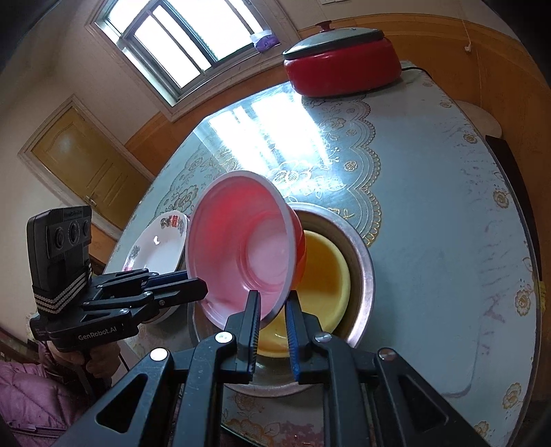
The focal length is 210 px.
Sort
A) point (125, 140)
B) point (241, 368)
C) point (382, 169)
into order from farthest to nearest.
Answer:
point (125, 140) → point (382, 169) → point (241, 368)

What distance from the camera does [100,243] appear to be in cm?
193.4

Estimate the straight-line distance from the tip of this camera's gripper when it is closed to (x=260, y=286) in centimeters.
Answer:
5.3

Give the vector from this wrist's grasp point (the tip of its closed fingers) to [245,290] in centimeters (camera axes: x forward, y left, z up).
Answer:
(5.5, 2.4, -0.9)

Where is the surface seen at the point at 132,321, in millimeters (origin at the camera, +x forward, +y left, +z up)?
(111, 92, -54)

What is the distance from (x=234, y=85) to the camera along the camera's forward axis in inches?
48.71

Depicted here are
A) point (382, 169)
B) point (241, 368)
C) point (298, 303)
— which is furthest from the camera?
point (382, 169)

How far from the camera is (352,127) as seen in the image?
32.7 cm

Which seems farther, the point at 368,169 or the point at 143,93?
the point at 143,93

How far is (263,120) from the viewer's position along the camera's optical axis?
1.701ft

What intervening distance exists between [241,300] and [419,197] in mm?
227

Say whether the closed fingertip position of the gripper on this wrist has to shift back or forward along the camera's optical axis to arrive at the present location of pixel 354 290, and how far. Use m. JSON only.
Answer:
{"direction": "forward", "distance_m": 0.024}

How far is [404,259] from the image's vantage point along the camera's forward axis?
0.180 metres

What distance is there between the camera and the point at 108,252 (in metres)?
2.031

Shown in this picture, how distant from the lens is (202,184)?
0.465 metres

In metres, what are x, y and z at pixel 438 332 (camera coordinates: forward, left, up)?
(0.128, -0.146, -0.080)

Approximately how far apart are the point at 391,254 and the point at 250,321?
0.543 ft

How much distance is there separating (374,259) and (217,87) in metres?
1.689

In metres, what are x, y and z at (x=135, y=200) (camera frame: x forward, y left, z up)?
(2.374, 1.805, 0.534)

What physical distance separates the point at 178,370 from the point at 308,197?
0.856 feet

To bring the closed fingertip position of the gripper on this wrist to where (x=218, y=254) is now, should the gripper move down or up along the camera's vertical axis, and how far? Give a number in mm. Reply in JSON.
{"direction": "up", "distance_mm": 23}

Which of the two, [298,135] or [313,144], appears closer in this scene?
[313,144]

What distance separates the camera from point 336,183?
274 mm

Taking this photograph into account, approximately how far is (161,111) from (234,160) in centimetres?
179.2

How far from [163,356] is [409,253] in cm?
21.6

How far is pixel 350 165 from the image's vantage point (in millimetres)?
279

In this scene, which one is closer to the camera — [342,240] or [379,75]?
[342,240]
